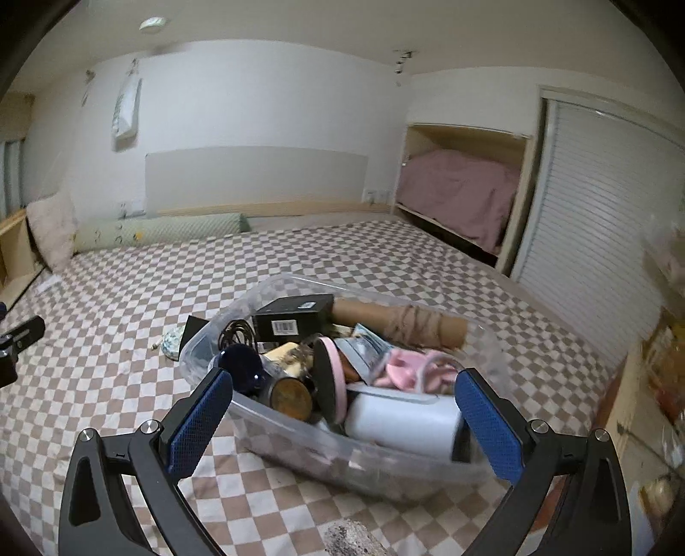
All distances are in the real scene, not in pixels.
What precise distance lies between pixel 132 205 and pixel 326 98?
1062 millimetres

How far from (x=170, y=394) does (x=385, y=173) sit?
56.70 inches

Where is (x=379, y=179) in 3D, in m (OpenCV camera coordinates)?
(0.198, -0.645, 1.397)

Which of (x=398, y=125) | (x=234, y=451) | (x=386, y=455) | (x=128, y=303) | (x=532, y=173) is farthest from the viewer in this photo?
(x=398, y=125)

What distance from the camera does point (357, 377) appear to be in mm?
294

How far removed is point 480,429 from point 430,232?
1.495 meters

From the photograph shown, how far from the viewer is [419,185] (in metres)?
1.288

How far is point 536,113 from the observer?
0.613 metres

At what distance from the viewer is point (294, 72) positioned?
898 millimetres

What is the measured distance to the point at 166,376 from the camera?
15.67 inches

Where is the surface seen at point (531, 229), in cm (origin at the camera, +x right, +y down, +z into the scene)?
(68.5, -23.4, 77.7)

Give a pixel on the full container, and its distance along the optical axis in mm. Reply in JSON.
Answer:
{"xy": [300, 436], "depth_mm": 194}

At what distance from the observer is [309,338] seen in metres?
0.306

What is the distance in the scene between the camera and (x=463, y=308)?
725 mm

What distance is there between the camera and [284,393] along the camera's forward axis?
23.7 centimetres

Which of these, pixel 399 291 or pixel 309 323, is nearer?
pixel 309 323

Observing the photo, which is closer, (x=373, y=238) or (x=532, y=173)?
(x=532, y=173)

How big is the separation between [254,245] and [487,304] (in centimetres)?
86.4
